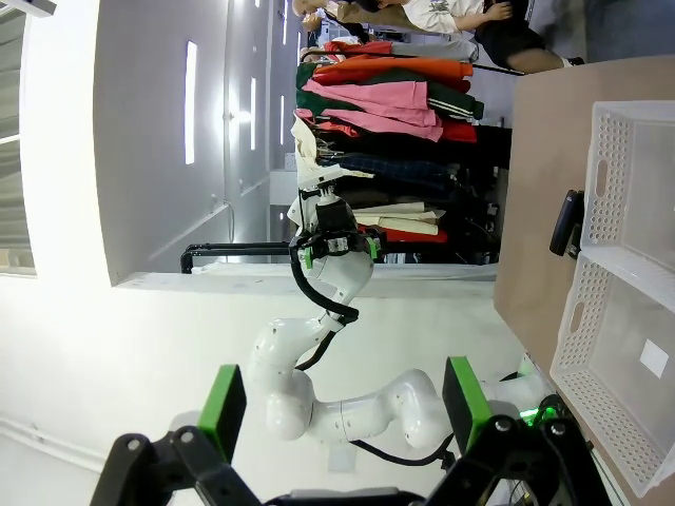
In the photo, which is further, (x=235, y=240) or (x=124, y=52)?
(x=235, y=240)

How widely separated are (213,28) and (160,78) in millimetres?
1236

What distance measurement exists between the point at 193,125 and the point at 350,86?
6.494 ft

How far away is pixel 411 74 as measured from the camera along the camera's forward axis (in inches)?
61.97

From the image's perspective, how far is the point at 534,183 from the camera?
72.2 cm

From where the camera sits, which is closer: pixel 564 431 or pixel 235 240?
pixel 564 431

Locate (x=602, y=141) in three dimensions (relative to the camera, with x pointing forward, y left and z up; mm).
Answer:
(417, -354, 161)

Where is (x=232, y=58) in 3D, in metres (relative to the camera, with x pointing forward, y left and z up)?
(3.789, 1.235, 2.282)

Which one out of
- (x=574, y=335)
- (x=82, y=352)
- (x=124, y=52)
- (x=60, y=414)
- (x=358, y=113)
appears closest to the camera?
(x=574, y=335)

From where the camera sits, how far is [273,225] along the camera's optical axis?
602.3 centimetres

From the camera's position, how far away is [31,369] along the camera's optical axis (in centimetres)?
222.0

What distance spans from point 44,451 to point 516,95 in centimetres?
446.9

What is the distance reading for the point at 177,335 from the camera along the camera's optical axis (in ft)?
6.600

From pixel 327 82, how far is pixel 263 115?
391.4 centimetres

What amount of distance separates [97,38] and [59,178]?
82.8 centimetres

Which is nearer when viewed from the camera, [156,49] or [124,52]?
[124,52]

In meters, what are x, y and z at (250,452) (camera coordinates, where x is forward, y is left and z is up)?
(2.215, 0.591, -1.243)

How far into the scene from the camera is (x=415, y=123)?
1.618 meters

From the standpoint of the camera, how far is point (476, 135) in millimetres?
1680

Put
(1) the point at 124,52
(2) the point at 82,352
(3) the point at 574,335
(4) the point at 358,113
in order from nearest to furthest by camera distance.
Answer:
(3) the point at 574,335 → (4) the point at 358,113 → (1) the point at 124,52 → (2) the point at 82,352

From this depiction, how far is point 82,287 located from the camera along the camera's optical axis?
1.962 m

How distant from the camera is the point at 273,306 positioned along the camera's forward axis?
6.262ft

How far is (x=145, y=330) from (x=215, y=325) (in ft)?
1.581
